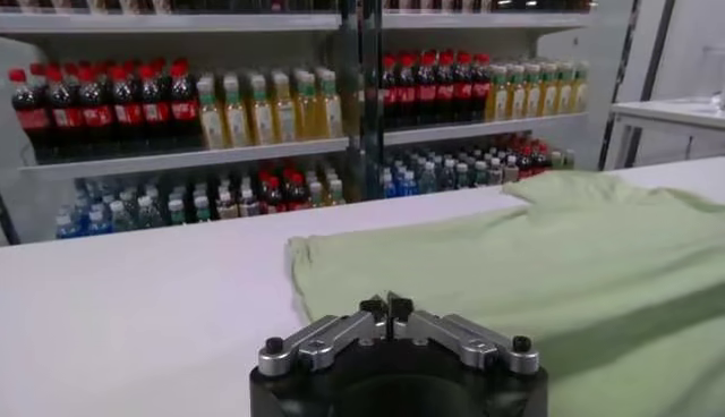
Prompt: From the viewpoint of this shot, is the spot at pixel <571, 220> under 700 mm away?
Response: Yes

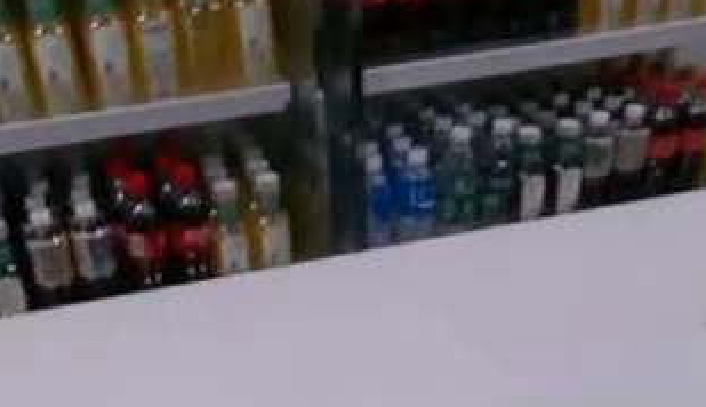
Prompt: From the viewpoint of this shot, is the spot at pixel <661, 110> under 1000 mm away?
Response: No

